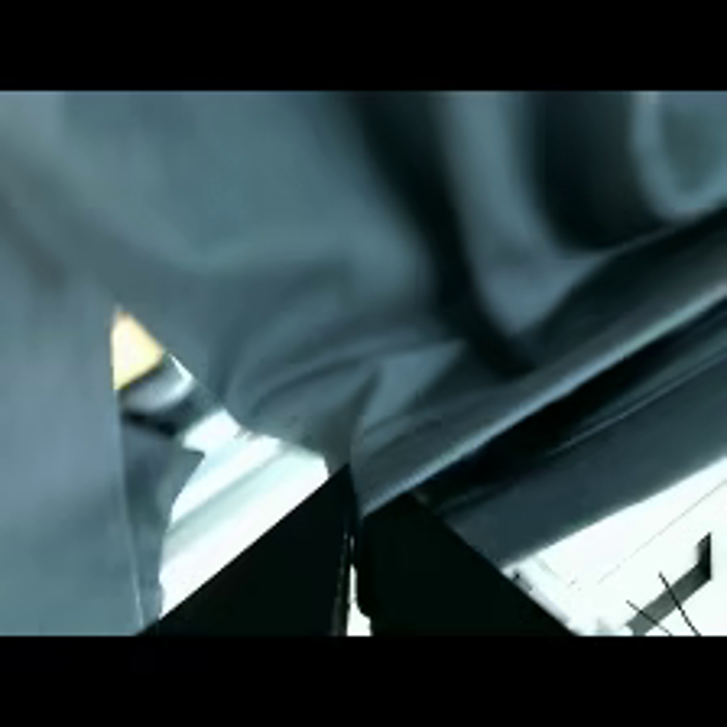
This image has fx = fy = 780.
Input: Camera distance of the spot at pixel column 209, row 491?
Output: 30.9cm
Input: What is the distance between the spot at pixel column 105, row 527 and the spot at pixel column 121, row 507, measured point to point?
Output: 1.0cm
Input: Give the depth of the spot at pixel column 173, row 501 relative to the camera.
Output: 30.0cm
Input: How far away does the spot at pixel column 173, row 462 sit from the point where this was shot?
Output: 29.1cm
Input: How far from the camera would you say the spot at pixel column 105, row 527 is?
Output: 27.4cm
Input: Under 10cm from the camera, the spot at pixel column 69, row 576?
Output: no
